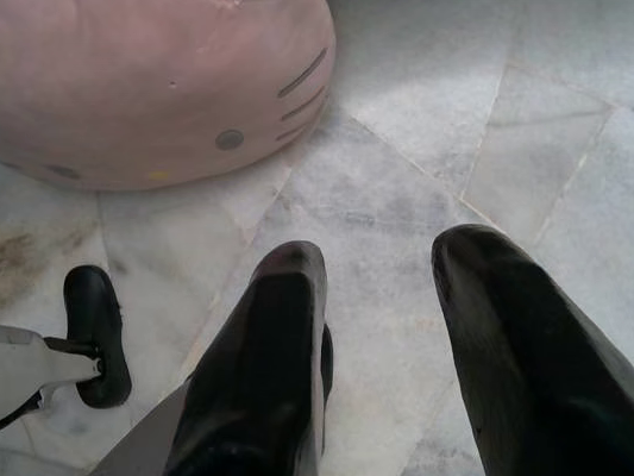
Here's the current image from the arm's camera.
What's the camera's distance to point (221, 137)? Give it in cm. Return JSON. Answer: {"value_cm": 57.8}
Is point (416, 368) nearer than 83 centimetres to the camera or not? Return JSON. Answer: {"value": true}
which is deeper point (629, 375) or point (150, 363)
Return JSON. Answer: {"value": "point (150, 363)"}
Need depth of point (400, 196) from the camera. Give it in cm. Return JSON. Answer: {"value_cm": 62.2}
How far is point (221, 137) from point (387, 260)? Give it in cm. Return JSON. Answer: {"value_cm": 25.8}
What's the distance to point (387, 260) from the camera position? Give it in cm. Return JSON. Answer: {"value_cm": 62.1}
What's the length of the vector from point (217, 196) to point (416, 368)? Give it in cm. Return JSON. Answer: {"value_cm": 33.7}
